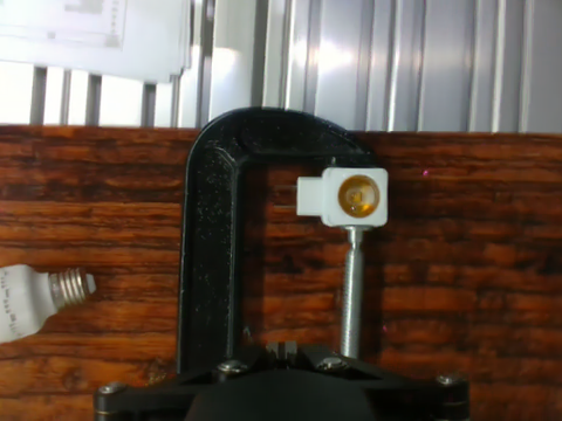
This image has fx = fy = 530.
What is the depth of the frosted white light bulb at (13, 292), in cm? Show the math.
Real span: about 4.7 cm
Endpoints: (7, 266), (24, 335)
Apparent span = sqrt((24 - 7)^2 + (335 - 266)^2) = 71 px
Distance = focal length * real span / apparent span = 530 * 4.7 / 71 = 35.1 cm
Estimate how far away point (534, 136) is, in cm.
40.4
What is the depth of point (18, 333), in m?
0.347
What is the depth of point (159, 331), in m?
0.390
